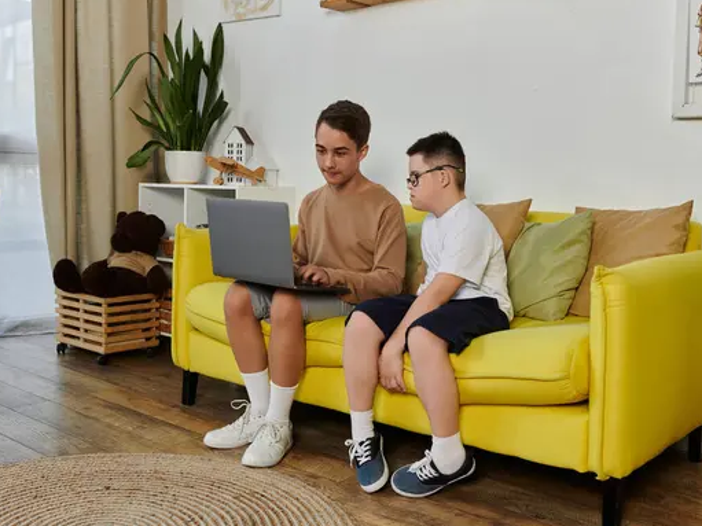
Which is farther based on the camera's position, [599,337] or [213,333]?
[213,333]

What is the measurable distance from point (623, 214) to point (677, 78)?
1.35ft

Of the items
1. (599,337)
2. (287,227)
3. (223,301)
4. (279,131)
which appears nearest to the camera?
(599,337)

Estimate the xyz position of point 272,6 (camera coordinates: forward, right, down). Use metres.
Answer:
(3.33, -0.33, -1.07)

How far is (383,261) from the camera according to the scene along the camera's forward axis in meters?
2.24

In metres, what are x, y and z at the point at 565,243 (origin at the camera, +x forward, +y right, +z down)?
(2.18, 0.58, -0.05)

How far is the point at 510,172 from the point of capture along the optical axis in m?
2.61

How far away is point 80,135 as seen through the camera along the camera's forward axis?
360 cm

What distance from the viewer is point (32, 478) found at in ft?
6.30

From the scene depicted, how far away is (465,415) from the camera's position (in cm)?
187

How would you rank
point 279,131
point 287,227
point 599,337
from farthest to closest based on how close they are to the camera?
1. point 279,131
2. point 287,227
3. point 599,337

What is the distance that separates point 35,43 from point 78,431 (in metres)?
1.93

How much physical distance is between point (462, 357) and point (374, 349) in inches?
9.3

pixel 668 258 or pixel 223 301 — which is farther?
pixel 223 301

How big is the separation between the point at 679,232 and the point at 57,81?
2631 millimetres

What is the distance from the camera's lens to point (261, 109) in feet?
11.2

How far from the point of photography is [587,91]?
2440 mm

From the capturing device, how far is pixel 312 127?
3214 mm

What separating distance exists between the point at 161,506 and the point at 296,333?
1.86 feet

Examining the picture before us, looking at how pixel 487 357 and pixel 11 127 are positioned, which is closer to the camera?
pixel 487 357

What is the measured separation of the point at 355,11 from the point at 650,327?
1.84m

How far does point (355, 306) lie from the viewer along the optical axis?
225 cm

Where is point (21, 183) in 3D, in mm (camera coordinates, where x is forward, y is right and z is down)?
(3630, -1508, -364)
